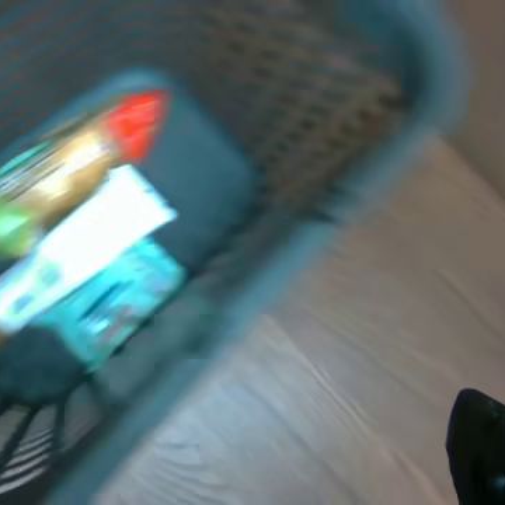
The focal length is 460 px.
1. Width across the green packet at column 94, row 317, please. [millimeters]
63 millimeters or so.
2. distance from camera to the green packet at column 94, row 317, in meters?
I'd say 0.43 meters.
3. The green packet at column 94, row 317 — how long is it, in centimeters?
It measures roughly 13 centimeters.
